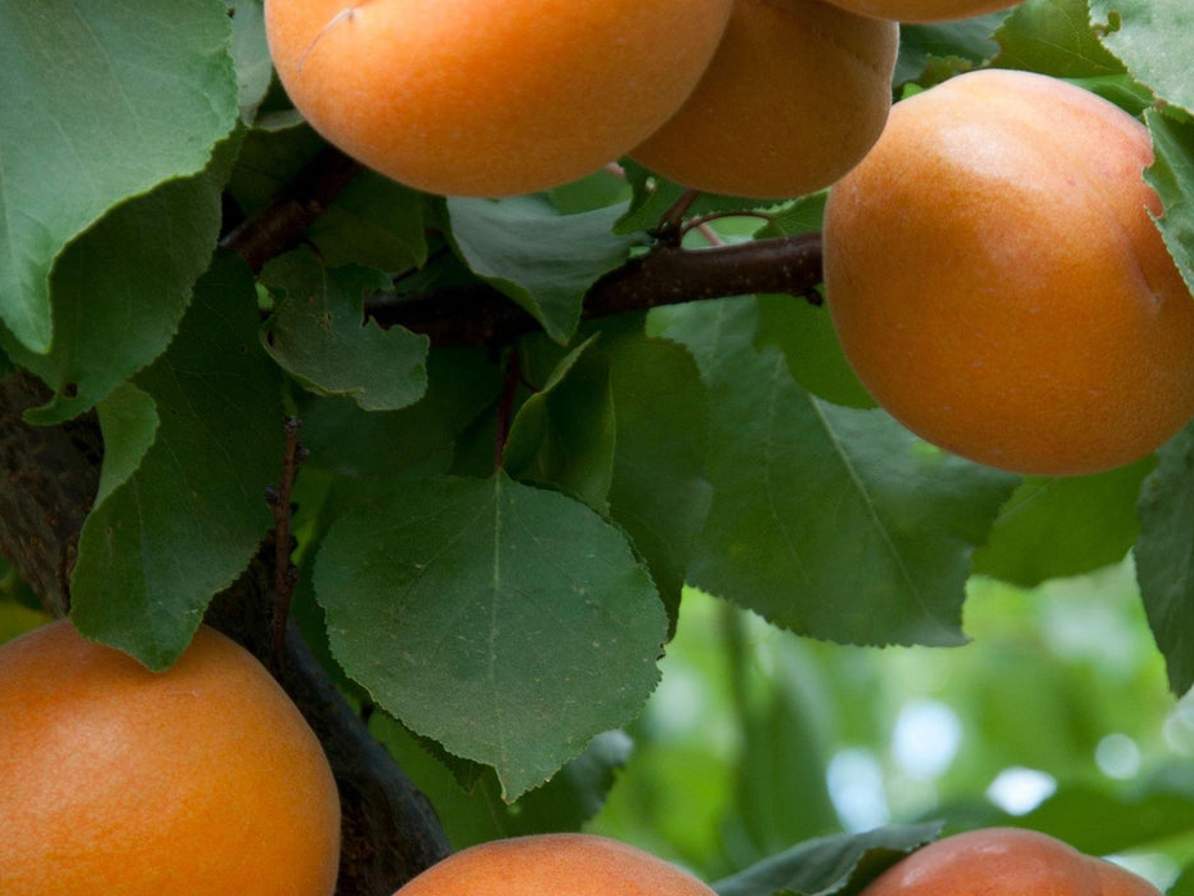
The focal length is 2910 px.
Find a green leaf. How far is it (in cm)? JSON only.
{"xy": [187, 480], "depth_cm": 31.7}
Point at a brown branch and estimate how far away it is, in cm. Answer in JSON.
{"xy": [619, 291], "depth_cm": 35.1}
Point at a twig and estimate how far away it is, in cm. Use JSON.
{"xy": [284, 532], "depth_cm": 32.5}
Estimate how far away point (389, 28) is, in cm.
27.7
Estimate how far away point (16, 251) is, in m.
0.277
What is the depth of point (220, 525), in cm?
31.8
